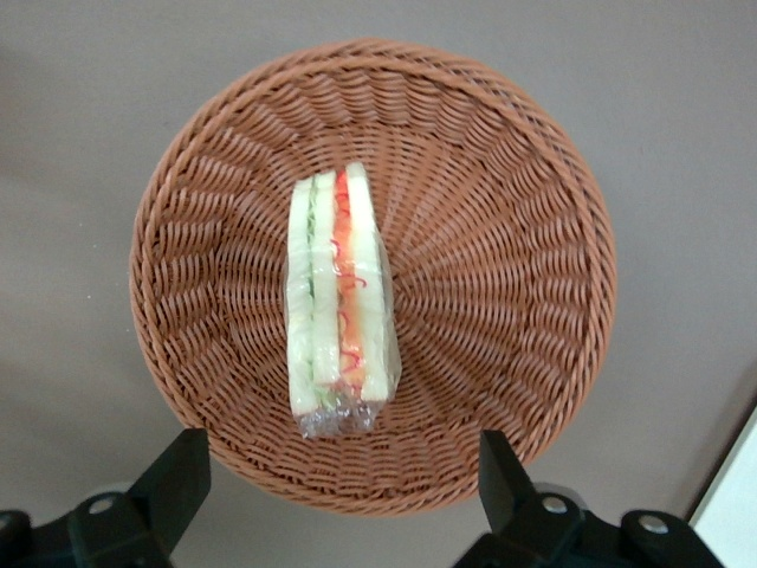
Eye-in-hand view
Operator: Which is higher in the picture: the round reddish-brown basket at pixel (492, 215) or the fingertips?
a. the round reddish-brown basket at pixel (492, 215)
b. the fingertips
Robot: a
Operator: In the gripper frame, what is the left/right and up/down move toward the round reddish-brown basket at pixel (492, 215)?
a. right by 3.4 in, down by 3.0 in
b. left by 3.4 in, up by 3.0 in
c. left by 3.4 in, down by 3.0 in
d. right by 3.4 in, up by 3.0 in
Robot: d
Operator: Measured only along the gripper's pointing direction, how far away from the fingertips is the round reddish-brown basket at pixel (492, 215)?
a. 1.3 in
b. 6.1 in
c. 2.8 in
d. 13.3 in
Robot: b
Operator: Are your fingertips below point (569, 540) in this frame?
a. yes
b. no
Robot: b
